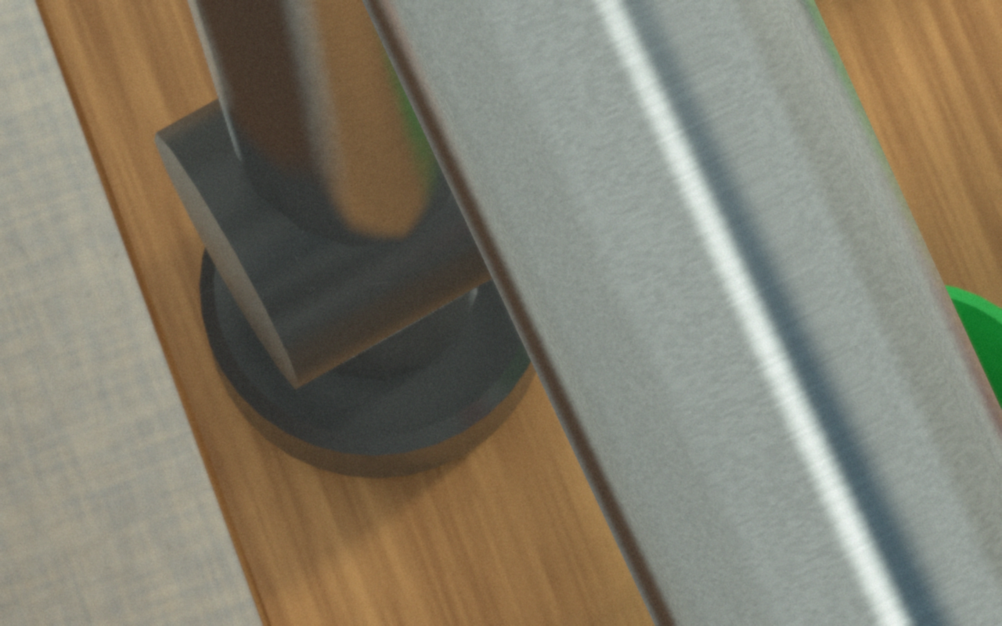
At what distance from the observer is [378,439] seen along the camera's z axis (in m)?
0.917

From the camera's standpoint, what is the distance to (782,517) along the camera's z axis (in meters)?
0.444

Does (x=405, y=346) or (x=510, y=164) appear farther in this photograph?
(x=405, y=346)

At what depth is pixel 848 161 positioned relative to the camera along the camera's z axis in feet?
1.471

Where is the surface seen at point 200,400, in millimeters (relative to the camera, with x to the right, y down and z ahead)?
(-79, 23, 955)

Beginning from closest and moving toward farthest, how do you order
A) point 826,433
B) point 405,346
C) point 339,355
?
point 826,433 < point 339,355 < point 405,346

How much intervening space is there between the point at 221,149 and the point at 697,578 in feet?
1.258

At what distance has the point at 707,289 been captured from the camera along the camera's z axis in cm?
44.0

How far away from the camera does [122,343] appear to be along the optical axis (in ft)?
5.936

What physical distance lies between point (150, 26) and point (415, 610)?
0.176 meters

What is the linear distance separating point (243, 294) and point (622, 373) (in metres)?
0.405

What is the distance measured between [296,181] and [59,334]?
3.415 ft

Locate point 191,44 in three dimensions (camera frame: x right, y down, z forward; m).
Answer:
(-0.084, -0.073, 0.981)

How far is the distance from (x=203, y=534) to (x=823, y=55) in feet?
4.435

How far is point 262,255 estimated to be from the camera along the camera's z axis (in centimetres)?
81.0

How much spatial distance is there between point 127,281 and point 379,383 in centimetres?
91.1

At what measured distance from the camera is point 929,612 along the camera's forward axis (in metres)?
0.445

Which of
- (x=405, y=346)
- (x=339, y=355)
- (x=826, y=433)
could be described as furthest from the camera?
(x=405, y=346)

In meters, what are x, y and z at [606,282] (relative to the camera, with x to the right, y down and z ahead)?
(0.013, -0.004, 0.443)

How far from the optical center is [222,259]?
0.847 m

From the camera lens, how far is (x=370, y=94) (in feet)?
2.448

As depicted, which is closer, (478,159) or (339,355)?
(478,159)
